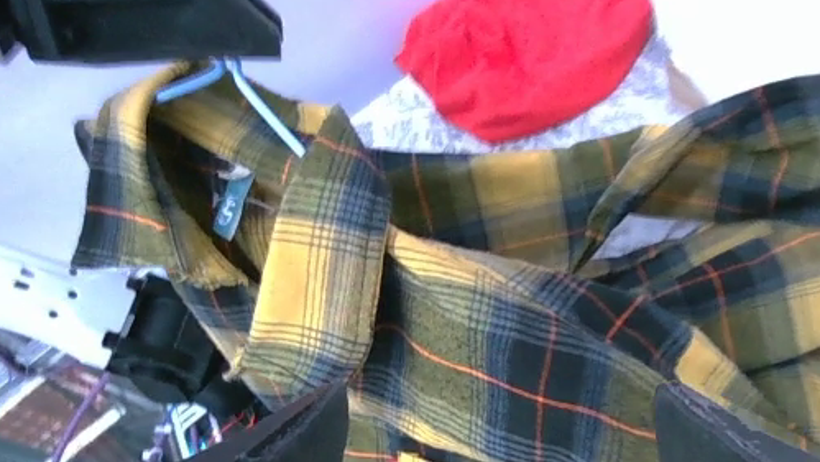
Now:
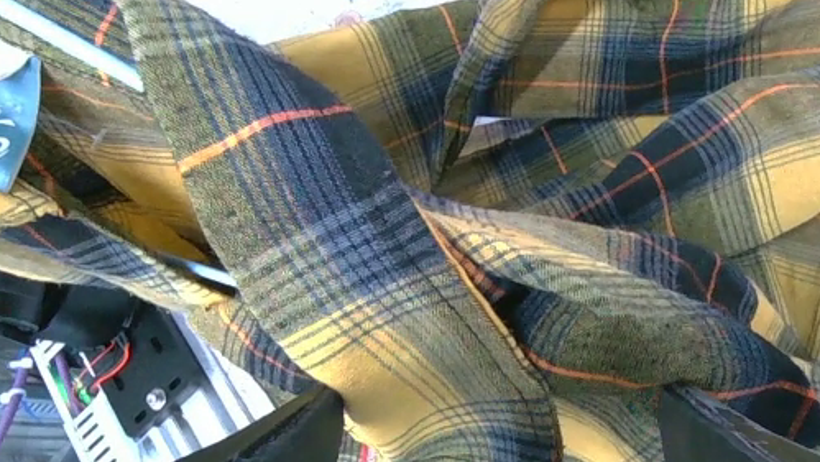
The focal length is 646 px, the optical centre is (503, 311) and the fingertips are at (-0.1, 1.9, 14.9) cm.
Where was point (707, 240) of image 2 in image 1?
[756, 346]
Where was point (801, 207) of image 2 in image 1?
out of view
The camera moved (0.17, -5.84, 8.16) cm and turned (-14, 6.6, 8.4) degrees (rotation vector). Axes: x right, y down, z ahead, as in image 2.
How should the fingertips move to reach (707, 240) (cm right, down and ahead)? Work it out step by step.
Match in image 1: (756, 346)
Lens distortion: small
With the camera's turn undone = (756, 346) rotated by (14, -6.6, -8.4) degrees = (669, 157)
Parallax in y = 157 − 240 = -83 px
Pixels from centre = 157 − 311 = -154 px
Depth = (focal length × move down − pixels from centre × move ahead) ÷ parallax = (646 × (-5.84) − (-154) × 8.16) ÷ (-83) = (-3772.64 − (-1256.64)) ÷ (-83) = -2516 ÷ (-83) = 30.3 cm
Right of the camera = (x − centre x) × depth ÷ focal length = (707 − 503) × 30.3 ÷ 646 = 9.6 cm
Down from the camera = (y − centre y) × depth ÷ focal length = (240 − 311) × 30.3 ÷ 646 = -3.3 cm
From the fingertips = (right, down, depth) − fingertips = (9.6, -3.3, 30.3) − (-0.1, 1.9, 14.9) = (9.7, -5.2, 15.4) cm
Would the fingertips close on that exact spot? no
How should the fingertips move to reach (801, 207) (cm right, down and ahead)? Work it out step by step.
Match in image 1: out of view, so can't triangulate
Depth by eye ≈ 29.6 cm
Right of the camera = (x − centre x) × depth ÷ focal length = (801 − 503) × 29.6 ÷ 646 = 13.7 cm
Down from the camera = (y − centre y) × depth ÷ focal length = (207 − 311) × 29.6 ÷ 646 = -4.8 cm
From the fingertips = (right, down, depth) − fingertips = (13.7, -4.8, 29.6) − (-0.1, 1.9, 14.9) = (13.8, -6.7, 14.7) cm
Would the fingertips close on that exact spot? no
